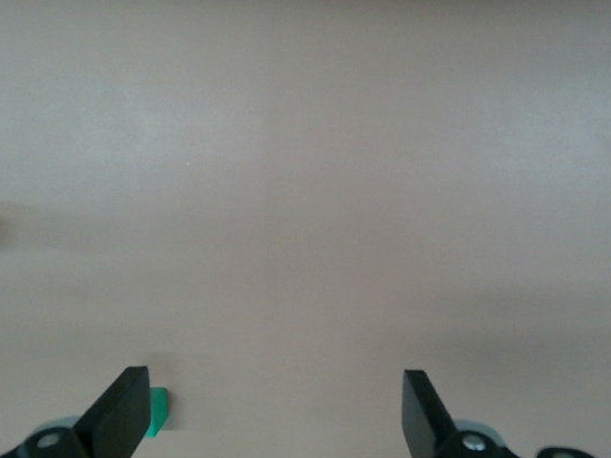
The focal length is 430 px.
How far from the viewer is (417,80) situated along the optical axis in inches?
22.74

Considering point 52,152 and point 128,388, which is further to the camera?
point 52,152

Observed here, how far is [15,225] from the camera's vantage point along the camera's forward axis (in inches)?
24.44

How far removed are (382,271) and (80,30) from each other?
534 millimetres

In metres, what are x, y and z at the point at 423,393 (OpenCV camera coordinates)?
(0.036, 0.051, 0.133)

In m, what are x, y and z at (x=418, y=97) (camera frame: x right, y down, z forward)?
(0.153, -0.178, 0.580)

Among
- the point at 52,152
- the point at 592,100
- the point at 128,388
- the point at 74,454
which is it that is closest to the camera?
the point at 74,454

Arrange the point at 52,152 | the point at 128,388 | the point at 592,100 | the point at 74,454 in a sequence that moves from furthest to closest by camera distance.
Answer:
the point at 52,152 > the point at 592,100 > the point at 128,388 > the point at 74,454

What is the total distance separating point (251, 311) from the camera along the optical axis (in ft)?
2.036

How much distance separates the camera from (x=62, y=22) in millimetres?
587

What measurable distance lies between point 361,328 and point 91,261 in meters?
0.400

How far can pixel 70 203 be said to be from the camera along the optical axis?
614 millimetres

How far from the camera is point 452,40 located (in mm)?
570

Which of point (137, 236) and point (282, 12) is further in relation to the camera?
point (137, 236)

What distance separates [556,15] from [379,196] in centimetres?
33.5

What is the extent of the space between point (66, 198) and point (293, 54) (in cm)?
38.0

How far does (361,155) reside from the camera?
0.591 meters

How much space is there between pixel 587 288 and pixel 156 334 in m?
0.617

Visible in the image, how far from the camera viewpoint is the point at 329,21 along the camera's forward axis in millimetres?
574

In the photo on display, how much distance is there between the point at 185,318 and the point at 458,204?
0.419m

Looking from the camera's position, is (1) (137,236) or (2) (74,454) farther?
(1) (137,236)

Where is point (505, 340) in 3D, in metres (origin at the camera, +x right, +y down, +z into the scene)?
(0.285, 0.159, 0.610)

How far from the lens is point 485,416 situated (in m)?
0.623
